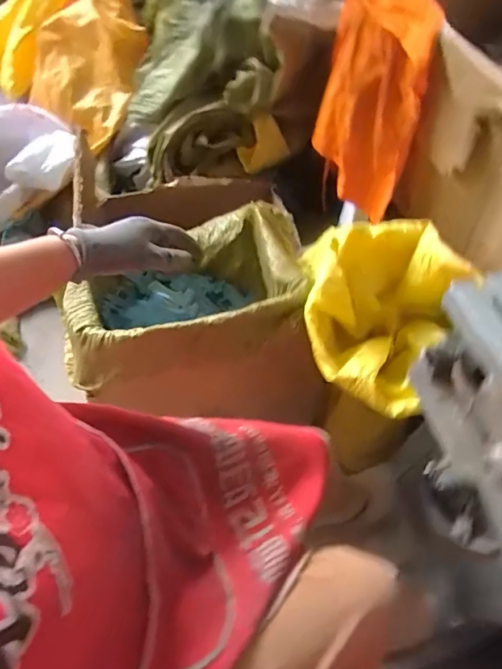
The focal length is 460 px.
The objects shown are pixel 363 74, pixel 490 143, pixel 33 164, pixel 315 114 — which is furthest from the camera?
pixel 33 164

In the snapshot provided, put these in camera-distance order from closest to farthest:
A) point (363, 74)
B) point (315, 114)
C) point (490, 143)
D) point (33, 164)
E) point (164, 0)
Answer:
1. point (490, 143)
2. point (363, 74)
3. point (315, 114)
4. point (164, 0)
5. point (33, 164)

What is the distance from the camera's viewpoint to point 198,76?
3.469ft

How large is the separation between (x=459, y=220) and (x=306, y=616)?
669 mm

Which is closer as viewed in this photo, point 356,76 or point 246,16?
point 356,76

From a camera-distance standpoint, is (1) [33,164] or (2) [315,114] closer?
(2) [315,114]

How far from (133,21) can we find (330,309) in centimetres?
110.4

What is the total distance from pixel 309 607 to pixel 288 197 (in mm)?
956

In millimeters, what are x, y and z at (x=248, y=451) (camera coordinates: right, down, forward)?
(-3, 141, 551)

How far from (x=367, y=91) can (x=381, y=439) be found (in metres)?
0.672

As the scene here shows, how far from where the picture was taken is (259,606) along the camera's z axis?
18.29 inches

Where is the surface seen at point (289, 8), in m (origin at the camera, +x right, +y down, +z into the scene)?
(0.083, -0.701, 0.980)

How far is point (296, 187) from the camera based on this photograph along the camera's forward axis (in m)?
1.151

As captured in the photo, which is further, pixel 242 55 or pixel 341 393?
pixel 242 55

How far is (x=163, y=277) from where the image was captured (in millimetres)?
1117

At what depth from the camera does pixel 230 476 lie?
0.535m

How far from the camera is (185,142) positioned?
1179mm

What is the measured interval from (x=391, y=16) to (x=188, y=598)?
2.811ft

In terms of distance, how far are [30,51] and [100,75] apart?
0.291 metres

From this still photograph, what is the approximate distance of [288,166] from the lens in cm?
113.9

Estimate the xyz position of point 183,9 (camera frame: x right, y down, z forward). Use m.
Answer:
(-0.171, -0.818, 1.145)

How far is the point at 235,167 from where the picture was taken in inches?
47.70

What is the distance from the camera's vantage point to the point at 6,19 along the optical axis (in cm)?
153.6
